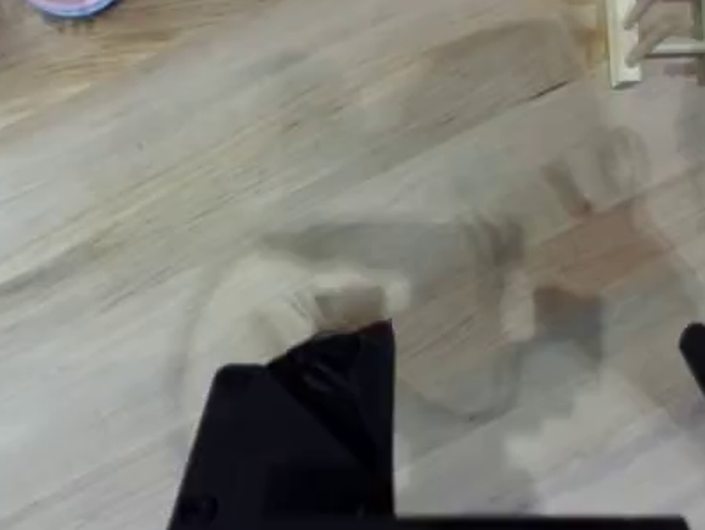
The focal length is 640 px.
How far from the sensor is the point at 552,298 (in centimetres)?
42.7

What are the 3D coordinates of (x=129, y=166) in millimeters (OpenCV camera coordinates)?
(-148, -65, 440)

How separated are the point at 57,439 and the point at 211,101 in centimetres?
24.5

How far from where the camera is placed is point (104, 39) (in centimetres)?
44.6

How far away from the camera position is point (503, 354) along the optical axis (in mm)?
426

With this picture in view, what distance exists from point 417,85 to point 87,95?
221 mm

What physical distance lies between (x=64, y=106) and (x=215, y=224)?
12.7 centimetres

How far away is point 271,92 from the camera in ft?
1.446

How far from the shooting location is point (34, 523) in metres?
0.427

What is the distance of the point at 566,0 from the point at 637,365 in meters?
0.254

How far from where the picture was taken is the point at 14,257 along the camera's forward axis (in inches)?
17.25

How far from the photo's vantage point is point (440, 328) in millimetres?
428

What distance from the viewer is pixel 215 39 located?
44.4cm

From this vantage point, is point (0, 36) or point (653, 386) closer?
point (653, 386)

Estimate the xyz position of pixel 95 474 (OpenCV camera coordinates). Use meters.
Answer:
(-0.168, 0.138, 0.428)

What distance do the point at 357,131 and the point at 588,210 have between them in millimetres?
166

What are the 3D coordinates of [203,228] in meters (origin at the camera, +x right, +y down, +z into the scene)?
(-0.099, -0.024, 0.436)

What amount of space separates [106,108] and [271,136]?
11.1cm

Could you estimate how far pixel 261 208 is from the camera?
43.6 cm
